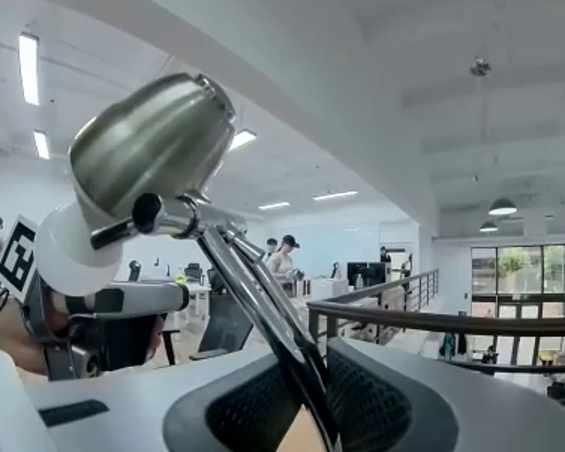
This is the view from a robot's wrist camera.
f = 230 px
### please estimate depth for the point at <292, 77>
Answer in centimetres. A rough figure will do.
About 123 centimetres

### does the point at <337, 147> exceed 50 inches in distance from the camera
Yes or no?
Yes

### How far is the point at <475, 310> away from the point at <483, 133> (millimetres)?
About 5903 millimetres

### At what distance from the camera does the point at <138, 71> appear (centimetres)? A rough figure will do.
About 243 centimetres

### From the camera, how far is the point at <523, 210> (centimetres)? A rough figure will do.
About 425 centimetres

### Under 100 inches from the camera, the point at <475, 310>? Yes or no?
No

